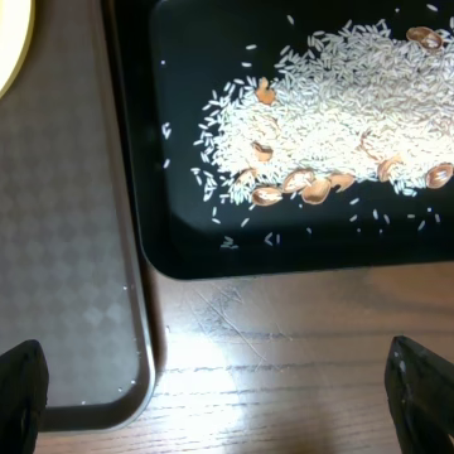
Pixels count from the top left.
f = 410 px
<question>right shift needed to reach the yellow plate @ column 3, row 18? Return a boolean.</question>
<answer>False</answer>
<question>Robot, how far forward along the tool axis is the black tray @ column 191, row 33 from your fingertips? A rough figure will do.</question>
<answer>9 inches ahead.</answer>
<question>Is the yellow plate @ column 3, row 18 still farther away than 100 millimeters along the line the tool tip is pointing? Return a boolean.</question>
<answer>True</answer>
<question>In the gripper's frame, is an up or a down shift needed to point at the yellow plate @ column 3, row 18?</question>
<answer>It's up.</answer>
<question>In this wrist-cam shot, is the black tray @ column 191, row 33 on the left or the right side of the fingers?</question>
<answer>Should be left.</answer>
